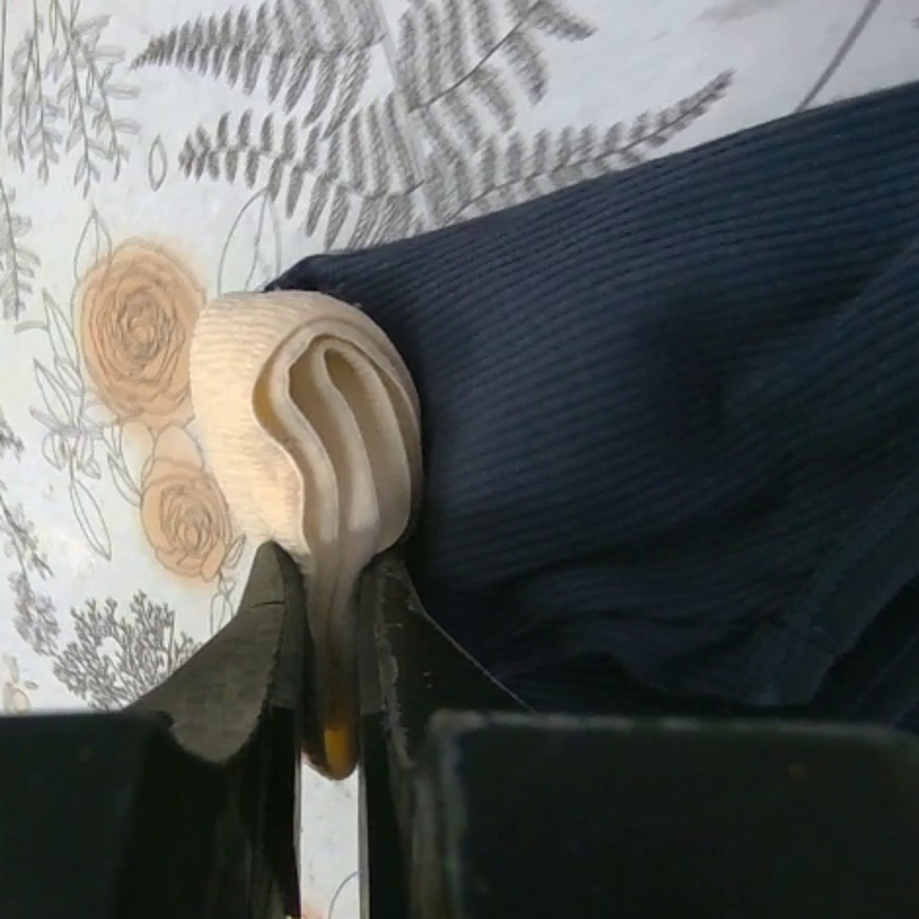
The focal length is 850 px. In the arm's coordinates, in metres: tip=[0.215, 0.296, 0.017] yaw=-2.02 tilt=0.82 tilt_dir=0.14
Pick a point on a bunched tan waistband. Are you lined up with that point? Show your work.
Bunched tan waistband: pixel (304, 421)
Spot straight below the gripper: (380, 538)
Error right in the image ≈ 0.004 m
Error up in the image ≈ 0.029 m
Image right, in the arm's axes = (cos(yaw), sin(yaw)) = (cos(-2.02), sin(-2.02)) = (-0.434, -0.901)
Image up, in the arm's axes = (-sin(yaw), cos(yaw)) = (0.901, -0.434)
Move = error right × image right + error up × image up = 0.004 × (-0.434, -0.901) + 0.029 × (0.901, -0.434) = (0.024, -0.016) m
Target = tip + move = (0.215, 0.296) + (0.024, -0.016) = (0.239, 0.280) m
Length of the move = √(0.024² + (-0.016)²) = 0.029 m
Lined up (within 0.02 m)? 0.029 ≥ 0.02, so no
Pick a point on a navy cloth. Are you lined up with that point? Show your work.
Navy cloth: pixel (777, 372)
Spot straight below the gripper: (380, 538)
Error right in the image ≈ 0.066 m
Error up in the image ≈ 0.038 m
Image right, in the arm's axes = (cos(yaw), sin(yaw)) = (cos(-2.02), sin(-2.02)) = (-0.434, -0.901)
Image up, in the arm's axes = (-sin(yaw), cos(yaw)) = (0.901, -0.434)
Move = error right × image right + error up × image up = 0.066 × (-0.434, -0.901) + 0.038 × (0.901, -0.434) = (0.006, -0.076) m
Target = tip + move = (0.215, 0.296) + (0.006, -0.076) = (0.221, 0.220) m
Length of the move = √(0.006² + (-0.076)²) = 0.076 m
Lined up (within 0.02 m)? 0.076 ≥ 0.02, so no
